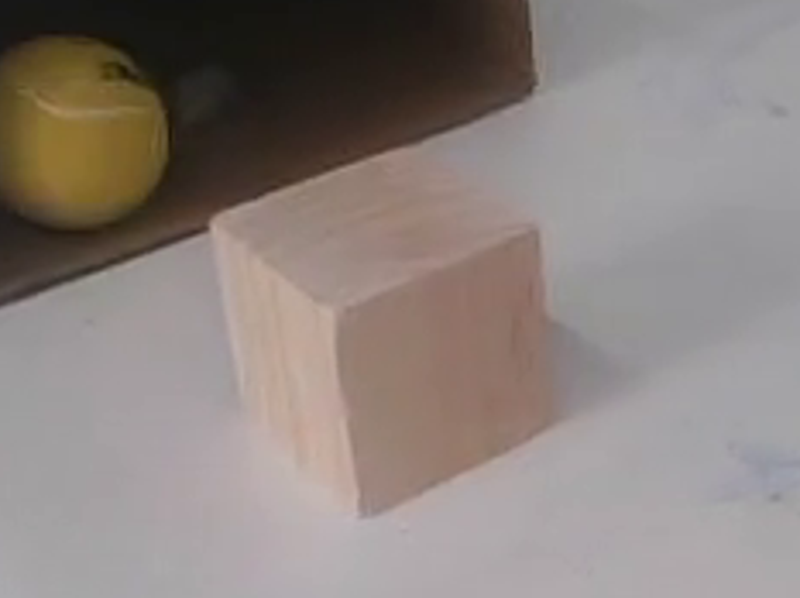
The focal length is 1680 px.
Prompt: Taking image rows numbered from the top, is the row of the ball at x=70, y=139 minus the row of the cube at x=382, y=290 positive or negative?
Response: negative

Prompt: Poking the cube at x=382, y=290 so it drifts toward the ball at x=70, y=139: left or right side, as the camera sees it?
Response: right

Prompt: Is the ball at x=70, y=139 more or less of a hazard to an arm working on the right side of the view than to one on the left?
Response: less

